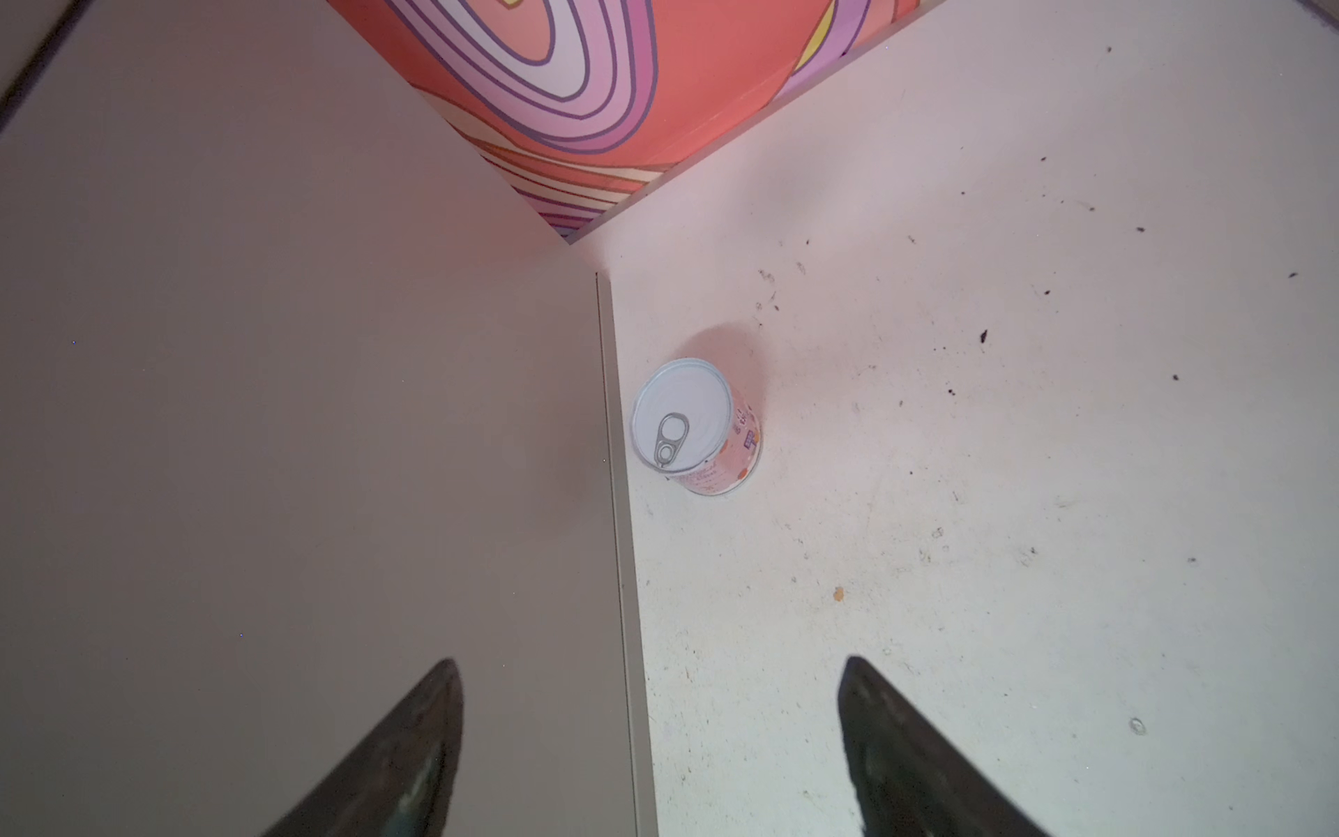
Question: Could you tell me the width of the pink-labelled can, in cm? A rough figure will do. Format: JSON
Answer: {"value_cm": 9}

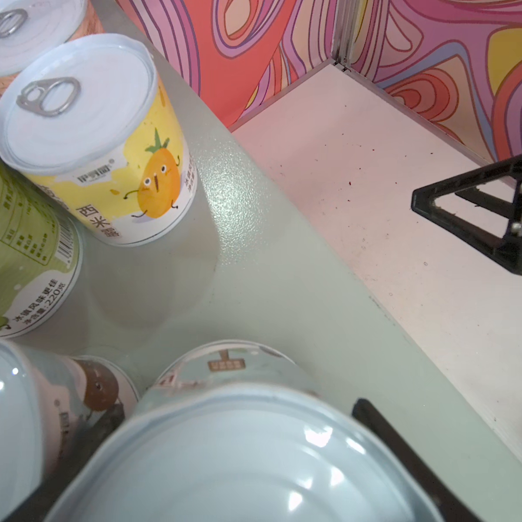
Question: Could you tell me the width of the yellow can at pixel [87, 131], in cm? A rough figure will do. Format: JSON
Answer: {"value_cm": 7}

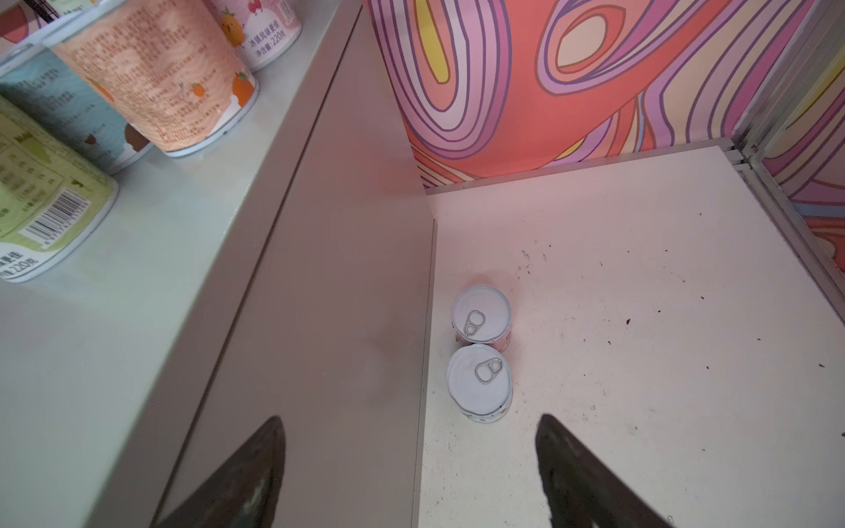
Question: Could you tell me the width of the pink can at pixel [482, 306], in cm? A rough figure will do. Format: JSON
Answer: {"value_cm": 7}

